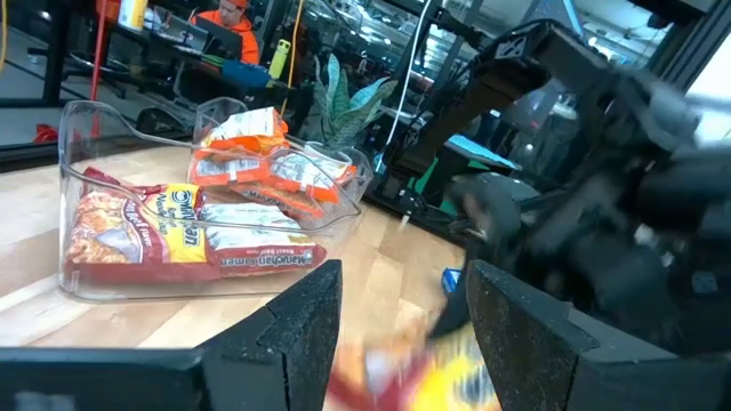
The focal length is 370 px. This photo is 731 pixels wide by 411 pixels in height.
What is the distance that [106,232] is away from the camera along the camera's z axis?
0.276m

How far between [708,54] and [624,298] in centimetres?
64.4

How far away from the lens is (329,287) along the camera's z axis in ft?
0.281

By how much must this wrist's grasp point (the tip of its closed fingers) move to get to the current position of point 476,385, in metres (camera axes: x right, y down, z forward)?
(0.072, 0.115, 0.170)

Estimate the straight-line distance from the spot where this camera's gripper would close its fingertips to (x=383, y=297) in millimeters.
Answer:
370

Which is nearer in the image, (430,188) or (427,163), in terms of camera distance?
(427,163)

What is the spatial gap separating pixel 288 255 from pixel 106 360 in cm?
34.5

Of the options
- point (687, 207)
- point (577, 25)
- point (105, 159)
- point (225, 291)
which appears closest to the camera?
point (687, 207)

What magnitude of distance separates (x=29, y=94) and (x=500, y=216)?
306.8cm

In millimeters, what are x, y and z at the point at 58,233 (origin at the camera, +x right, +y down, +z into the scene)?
(-277, 22, 327)

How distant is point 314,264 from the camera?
0.401 meters

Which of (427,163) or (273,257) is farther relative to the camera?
(427,163)

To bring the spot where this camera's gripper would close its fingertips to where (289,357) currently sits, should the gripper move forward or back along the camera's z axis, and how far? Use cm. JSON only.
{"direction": "back", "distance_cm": 5.1}

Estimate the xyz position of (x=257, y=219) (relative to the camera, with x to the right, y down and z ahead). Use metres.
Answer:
(-0.109, 0.010, 0.360)

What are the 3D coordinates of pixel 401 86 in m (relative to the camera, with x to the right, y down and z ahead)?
(0.106, -0.402, 1.206)

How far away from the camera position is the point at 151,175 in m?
0.485

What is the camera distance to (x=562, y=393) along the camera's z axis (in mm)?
62

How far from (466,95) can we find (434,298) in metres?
0.306

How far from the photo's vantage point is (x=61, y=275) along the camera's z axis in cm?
28.4

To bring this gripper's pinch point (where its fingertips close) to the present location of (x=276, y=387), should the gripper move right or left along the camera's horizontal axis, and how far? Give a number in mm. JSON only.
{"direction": "left", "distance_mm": 24}

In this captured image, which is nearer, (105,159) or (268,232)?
(268,232)

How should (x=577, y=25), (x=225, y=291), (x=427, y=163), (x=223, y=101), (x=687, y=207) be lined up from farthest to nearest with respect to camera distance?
(x=577, y=25)
(x=427, y=163)
(x=223, y=101)
(x=225, y=291)
(x=687, y=207)

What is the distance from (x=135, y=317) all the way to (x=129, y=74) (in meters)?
3.525

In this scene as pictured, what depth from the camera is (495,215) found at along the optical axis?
9.33 inches

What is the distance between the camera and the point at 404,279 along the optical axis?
21.23 inches

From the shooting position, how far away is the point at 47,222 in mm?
333

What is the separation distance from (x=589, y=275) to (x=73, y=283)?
37.4 centimetres
